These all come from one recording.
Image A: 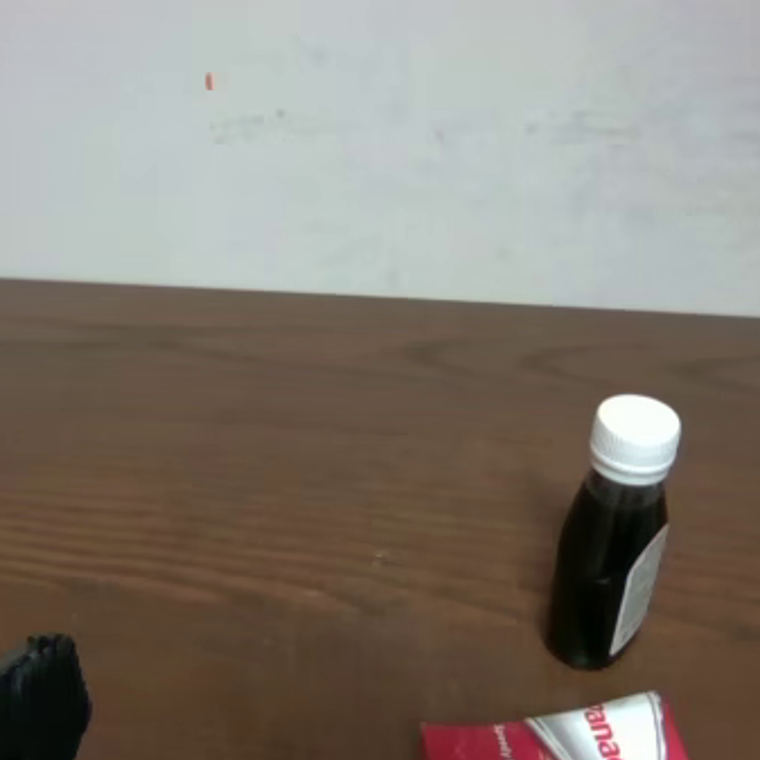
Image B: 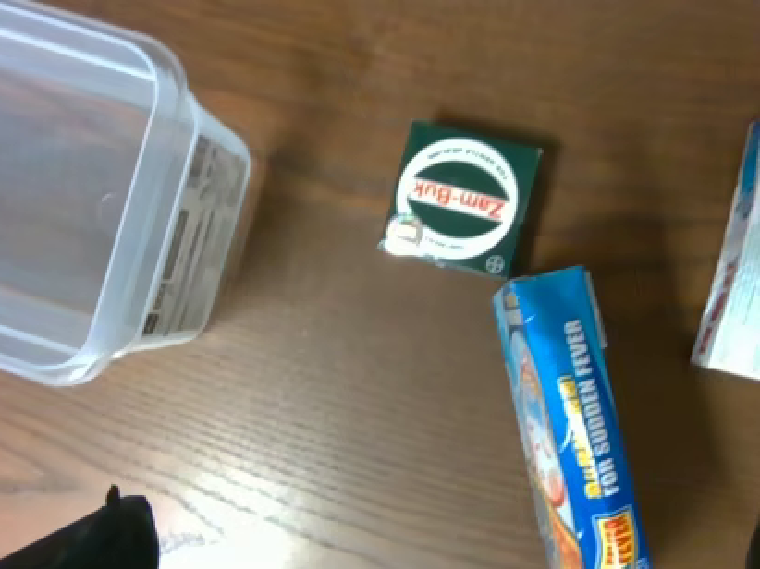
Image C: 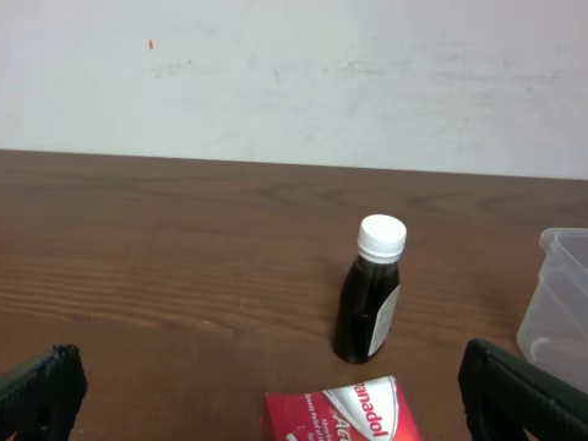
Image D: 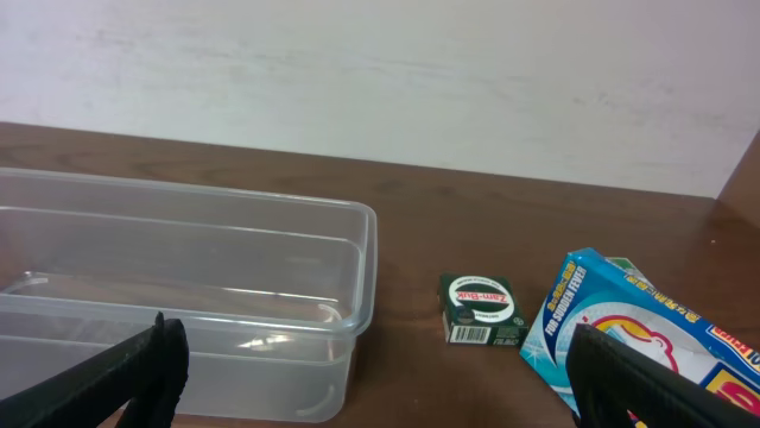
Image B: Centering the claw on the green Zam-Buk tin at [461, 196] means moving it 0.1 inches to the right and 0.5 inches up.
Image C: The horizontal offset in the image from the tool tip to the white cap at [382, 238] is 3.0 inches to the right.
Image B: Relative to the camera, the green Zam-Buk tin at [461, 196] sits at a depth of 10.9 inches.
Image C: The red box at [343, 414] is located 6.3 inches from the end effector's fingertips.
